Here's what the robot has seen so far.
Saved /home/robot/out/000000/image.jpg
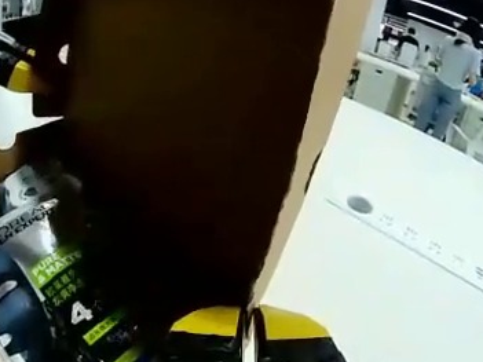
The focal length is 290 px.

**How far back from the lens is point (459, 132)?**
~168.3 centimetres

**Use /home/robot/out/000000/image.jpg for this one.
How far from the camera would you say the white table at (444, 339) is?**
~21.0 centimetres

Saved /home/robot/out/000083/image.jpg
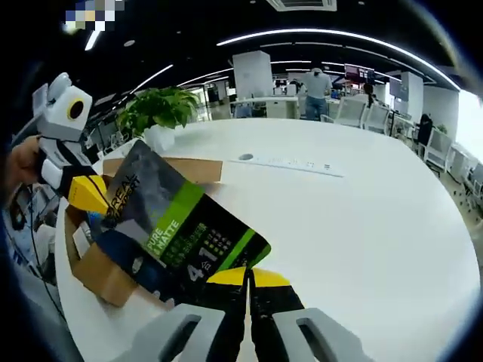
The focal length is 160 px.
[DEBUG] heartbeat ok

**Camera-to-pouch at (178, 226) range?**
~11.4 centimetres

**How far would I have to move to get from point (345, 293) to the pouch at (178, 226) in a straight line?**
~18.2 centimetres

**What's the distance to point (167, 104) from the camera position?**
~50.7 centimetres

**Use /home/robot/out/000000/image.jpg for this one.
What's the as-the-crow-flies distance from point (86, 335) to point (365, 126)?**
~74.3 centimetres

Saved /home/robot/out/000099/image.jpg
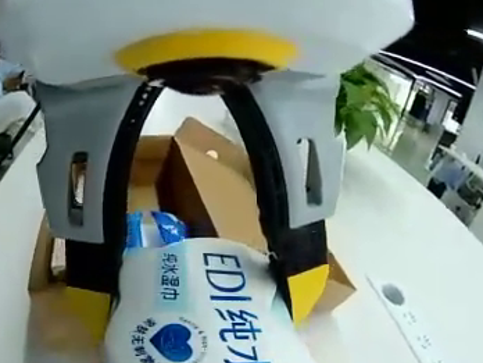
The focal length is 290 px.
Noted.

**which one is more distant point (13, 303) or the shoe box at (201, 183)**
the shoe box at (201, 183)

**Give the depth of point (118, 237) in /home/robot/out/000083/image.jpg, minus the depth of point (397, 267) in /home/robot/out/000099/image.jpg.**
-32.6 centimetres

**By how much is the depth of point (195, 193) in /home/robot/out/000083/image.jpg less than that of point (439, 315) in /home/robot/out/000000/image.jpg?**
11.5 centimetres

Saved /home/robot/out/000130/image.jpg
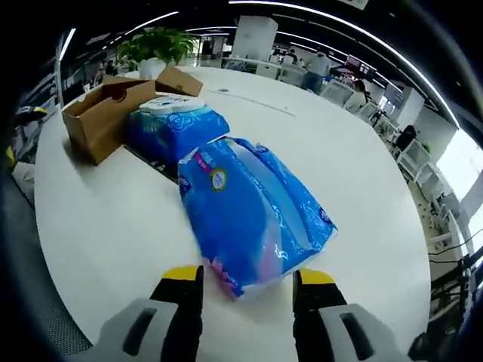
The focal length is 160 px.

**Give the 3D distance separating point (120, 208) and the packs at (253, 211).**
~14.9 centimetres

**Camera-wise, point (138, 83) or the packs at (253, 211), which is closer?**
the packs at (253, 211)

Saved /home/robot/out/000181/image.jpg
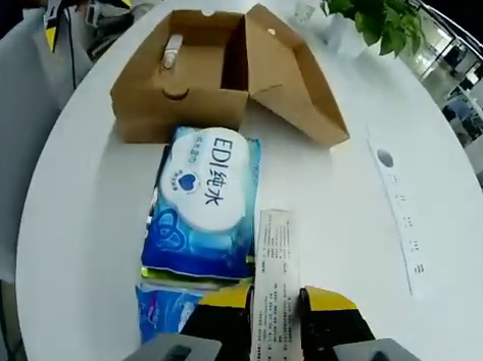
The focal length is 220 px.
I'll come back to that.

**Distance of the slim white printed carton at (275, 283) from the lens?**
~11.3 centimetres

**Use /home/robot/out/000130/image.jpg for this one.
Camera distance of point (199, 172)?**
~13.2 centimetres

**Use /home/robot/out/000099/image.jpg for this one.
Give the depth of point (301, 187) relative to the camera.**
~10.4 centimetres

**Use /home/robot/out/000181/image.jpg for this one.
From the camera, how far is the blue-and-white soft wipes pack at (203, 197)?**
~16.9 centimetres

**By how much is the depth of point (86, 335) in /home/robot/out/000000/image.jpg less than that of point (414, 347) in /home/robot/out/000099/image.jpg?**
15.8 centimetres

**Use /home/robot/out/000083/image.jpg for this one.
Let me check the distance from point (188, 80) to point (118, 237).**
~645.6 centimetres

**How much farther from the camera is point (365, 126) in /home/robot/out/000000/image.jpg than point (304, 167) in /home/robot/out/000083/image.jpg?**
35.6 centimetres

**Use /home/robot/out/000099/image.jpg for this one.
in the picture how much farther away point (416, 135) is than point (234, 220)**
~442.3 centimetres

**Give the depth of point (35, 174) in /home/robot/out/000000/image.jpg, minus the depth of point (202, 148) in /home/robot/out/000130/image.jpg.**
9.8 centimetres

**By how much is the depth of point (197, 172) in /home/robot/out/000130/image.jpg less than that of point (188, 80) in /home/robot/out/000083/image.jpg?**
437.5 centimetres

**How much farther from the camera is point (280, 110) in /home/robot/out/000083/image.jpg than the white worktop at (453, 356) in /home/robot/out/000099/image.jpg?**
241.1 centimetres

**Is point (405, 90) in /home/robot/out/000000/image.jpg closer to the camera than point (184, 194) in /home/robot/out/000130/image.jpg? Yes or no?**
no

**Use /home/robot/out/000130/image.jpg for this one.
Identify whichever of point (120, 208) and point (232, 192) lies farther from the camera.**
point (120, 208)

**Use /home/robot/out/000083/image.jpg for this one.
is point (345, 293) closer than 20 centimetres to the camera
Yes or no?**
yes

